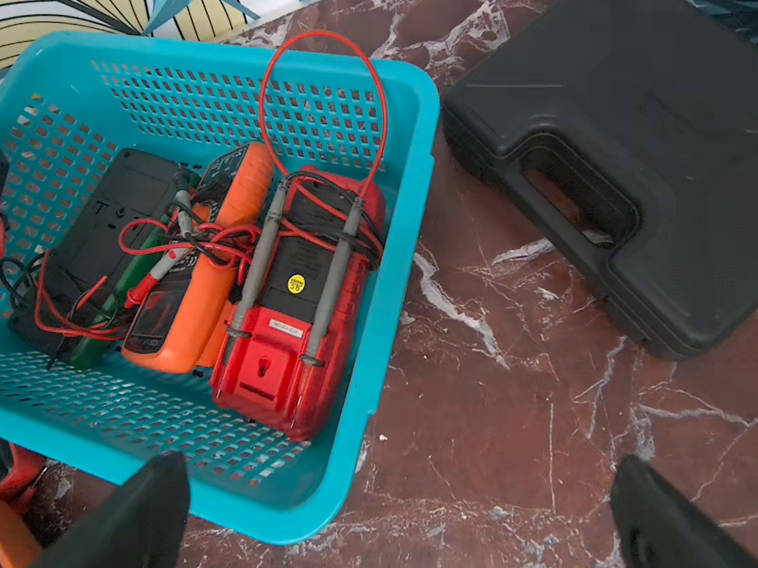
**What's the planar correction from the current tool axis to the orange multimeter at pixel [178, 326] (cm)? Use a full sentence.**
Aligning the claw with the orange multimeter at pixel [178, 326] in gripper coordinates takes 14.0 cm to the left and 9.3 cm down.

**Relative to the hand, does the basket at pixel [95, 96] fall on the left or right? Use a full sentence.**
The lateral correction needed for the basket at pixel [95, 96] is to the left.

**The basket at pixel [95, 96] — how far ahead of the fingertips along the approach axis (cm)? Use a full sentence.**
The remaining forward travel before the fingers are even with the basket at pixel [95, 96] is 33.7 cm.

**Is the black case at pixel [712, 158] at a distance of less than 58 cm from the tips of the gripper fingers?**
yes

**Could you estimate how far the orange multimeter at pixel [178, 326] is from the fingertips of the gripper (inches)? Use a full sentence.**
The distance from the fingertips to the orange multimeter at pixel [178, 326] is 9.3 in.

